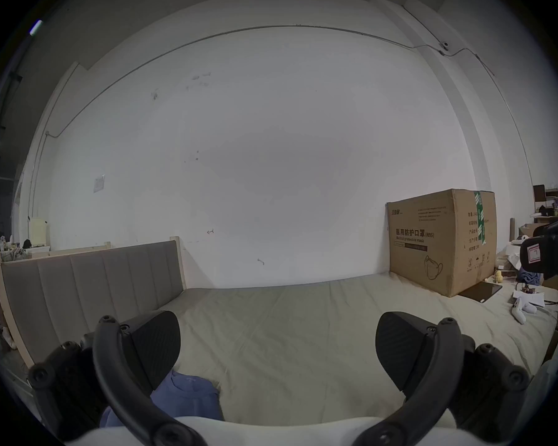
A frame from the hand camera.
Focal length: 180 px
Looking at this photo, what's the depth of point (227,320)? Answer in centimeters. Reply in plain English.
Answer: From where the picture was taken, point (227,320) is about 65.6 cm away.
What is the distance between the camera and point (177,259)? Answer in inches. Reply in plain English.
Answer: Point (177,259) has a depth from the camera of 42.8 in.
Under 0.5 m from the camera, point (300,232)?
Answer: No
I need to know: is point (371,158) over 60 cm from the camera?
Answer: Yes
